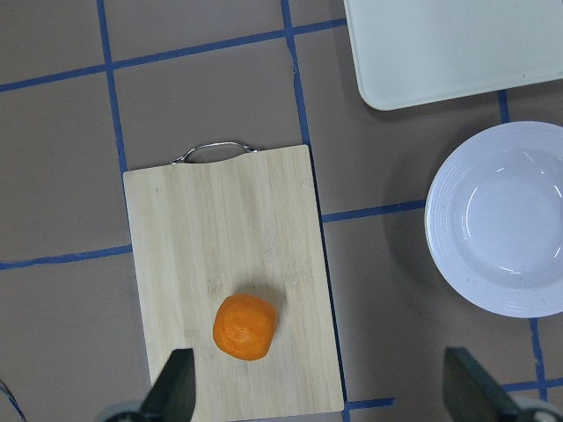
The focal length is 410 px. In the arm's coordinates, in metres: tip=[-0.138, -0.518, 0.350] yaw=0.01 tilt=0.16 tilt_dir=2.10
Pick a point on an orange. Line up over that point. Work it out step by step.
Orange: pixel (244, 324)
Going straight down, the gripper lands at: (319, 266)
Error right in the image ≈ -0.083 m
Error up in the image ≈ -0.056 m
Image right, in the arm's axes = (cos(yaw), sin(yaw)) = (cos(0.01), sin(0.01)) = (1.000, 0.010)
Image up, in the arm's axes = (-sin(yaw), cos(yaw)) = (-0.010, 1.000)
Move = error right × image right + error up × image up = -0.083 × (1.000, 0.010) + (-0.056) × (-0.010, 1.000) = (-0.082, -0.057) m
New position = tip + move = (-0.138, -0.518) + (-0.082, -0.057) = (-0.220, -0.575) m
Length of the move = √((-0.082)² + (-0.057)²) = 0.100 m
Lined up before the move (within 0.02 m)? 0.100 ≥ 0.02, so no
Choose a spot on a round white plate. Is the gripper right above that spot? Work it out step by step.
Round white plate: pixel (493, 217)
Going straight down, the gripper lands at: (319, 266)
Error right in the image ≈ 0.210 m
Error up in the image ≈ 0.056 m
Image right, in the arm's axes = (cos(yaw), sin(yaw)) = (cos(0.01), sin(0.01)) = (1.000, 0.010)
Image up, in the arm's axes = (-sin(yaw), cos(yaw)) = (-0.010, 1.000)
Move = error right × image right + error up × image up = 0.210 × (1.000, 0.010) + 0.056 × (-0.010, 1.000) = (0.209, 0.058) m
New position = tip + move = (-0.138, -0.518) + (0.209, 0.058) = (0.071, -0.460) m
Length of the move = √(0.209² + 0.058²) = 0.217 m
Lined up (within 0.02 m)? 0.217 ≥ 0.02, so no
